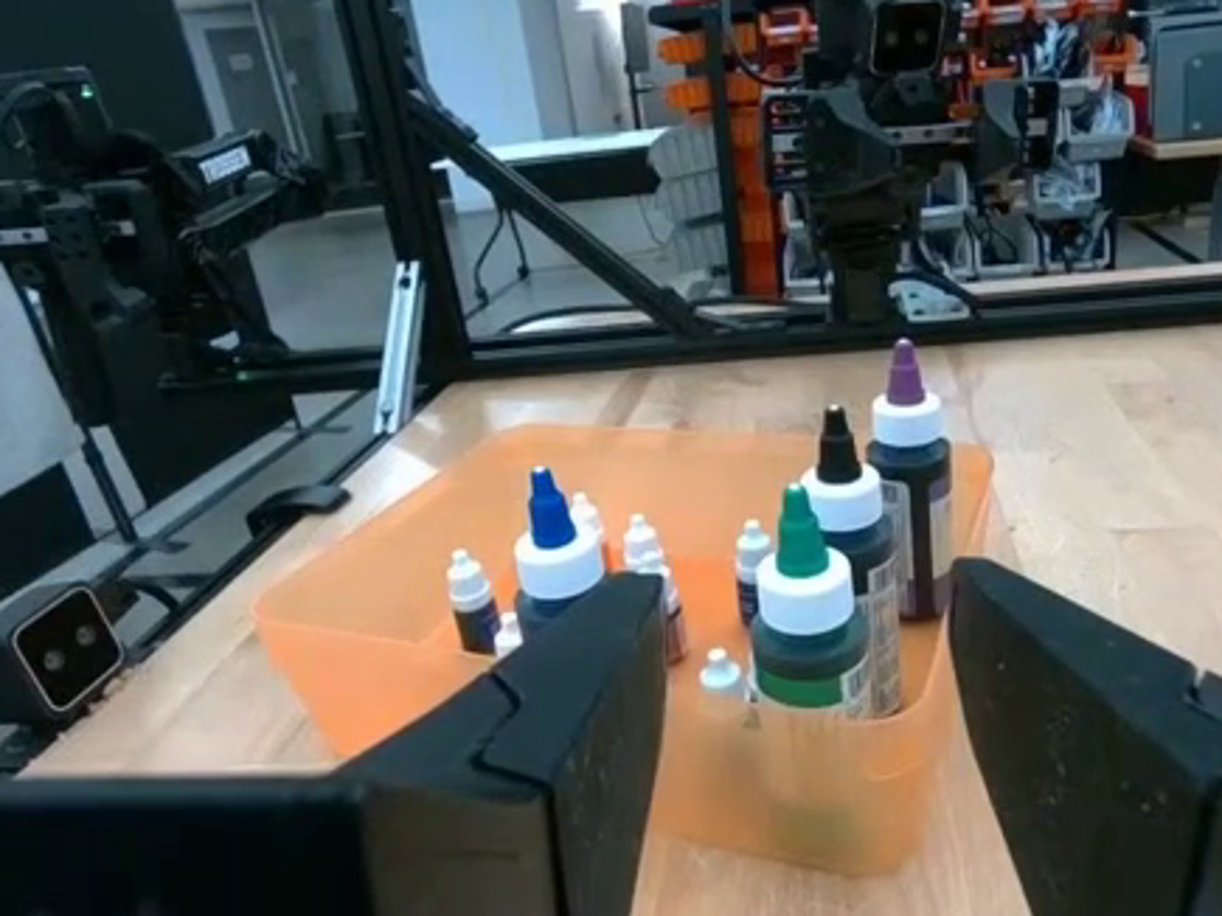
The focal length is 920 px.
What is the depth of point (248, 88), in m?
3.708
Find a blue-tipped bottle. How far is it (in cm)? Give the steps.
Pixel: (560, 563)
Edge pixels: (515, 554), (599, 549)
Apparent size = sqrt((599 - 515)^2 + (554 - 549)^2) = 84 px
True size ≈ 2.8 cm
Depth = focal length * true size / apparent size = 920 * 2.8 / 84 = 30.7 cm
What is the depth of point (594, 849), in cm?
6.9
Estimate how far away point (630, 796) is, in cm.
8.2
